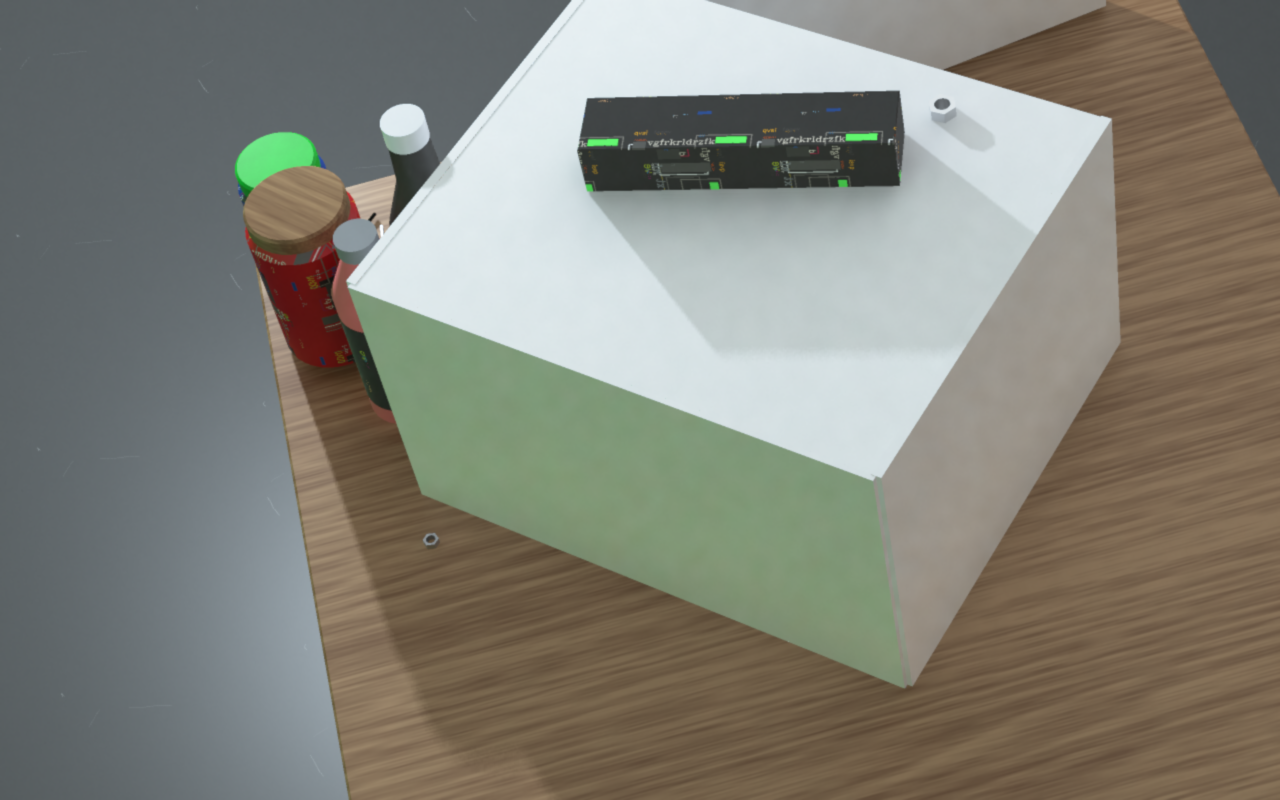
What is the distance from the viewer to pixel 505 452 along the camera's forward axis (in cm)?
183.7

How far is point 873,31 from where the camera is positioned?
2.071 metres

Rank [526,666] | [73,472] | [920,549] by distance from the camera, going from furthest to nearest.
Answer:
1. [73,472]
2. [526,666]
3. [920,549]

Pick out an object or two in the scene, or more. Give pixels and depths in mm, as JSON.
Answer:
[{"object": "box", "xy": [742, 141], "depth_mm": 1754}, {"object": "jar", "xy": [301, 257], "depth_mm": 1943}]

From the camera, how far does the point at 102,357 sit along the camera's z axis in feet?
9.869

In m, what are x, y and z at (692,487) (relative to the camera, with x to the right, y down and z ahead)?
(0.032, 0.054, 1.739)

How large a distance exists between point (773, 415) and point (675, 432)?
0.227 feet

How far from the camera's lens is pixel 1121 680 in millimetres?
1767

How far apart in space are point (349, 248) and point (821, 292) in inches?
13.57

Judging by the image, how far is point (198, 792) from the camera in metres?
2.636

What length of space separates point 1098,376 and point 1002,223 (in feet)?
0.751

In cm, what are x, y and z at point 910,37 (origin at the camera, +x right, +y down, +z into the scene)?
(20.1, -26.9, 209.0)

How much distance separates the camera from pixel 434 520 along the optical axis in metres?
1.934

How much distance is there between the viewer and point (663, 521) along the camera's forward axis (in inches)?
70.57

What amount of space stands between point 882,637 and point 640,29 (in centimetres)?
44.7

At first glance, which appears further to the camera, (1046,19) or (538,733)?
(1046,19)

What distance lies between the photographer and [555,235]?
5.849ft

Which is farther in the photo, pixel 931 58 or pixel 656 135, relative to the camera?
pixel 931 58
